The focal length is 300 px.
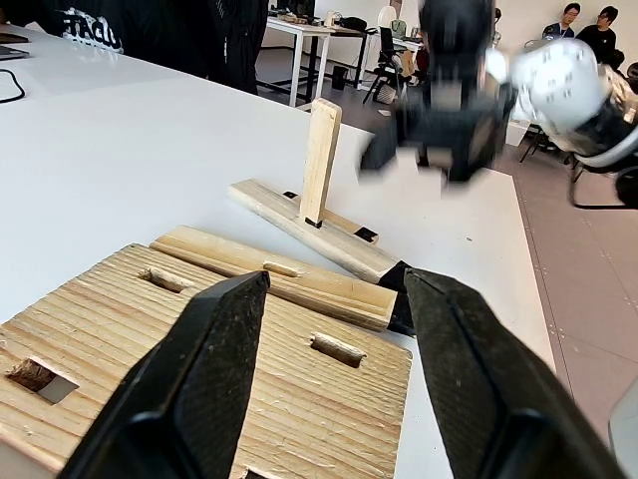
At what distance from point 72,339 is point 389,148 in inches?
8.90

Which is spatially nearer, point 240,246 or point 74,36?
point 240,246

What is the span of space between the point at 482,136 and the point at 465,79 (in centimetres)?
3.9

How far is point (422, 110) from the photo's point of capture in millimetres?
215

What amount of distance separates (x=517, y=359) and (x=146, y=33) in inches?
43.32

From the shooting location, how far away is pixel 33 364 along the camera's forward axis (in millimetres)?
156

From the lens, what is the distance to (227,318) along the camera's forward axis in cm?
7.0

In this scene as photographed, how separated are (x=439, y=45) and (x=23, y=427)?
1.002 ft

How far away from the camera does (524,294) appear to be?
32.3 centimetres

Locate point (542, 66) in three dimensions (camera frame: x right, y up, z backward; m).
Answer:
(0.172, 0.154, -0.241)

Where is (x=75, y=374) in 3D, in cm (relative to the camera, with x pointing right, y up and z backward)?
(-13.1, -6.0, -15.6)

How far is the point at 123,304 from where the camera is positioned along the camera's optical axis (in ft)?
0.633

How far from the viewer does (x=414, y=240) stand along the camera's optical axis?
1.190 feet

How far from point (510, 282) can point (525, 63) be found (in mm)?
211

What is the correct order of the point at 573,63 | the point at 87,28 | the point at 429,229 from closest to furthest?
the point at 573,63, the point at 429,229, the point at 87,28

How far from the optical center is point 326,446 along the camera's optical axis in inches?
5.95

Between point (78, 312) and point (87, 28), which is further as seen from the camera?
point (87, 28)

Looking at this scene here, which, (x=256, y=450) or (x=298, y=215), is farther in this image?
(x=298, y=215)

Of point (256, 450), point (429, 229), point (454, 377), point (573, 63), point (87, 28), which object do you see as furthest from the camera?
point (87, 28)

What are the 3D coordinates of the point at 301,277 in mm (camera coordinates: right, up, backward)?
(-22, -17, -251)

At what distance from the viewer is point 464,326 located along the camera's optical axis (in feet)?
0.209

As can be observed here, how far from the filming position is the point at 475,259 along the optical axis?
35.8cm

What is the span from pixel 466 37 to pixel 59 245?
0.347 meters
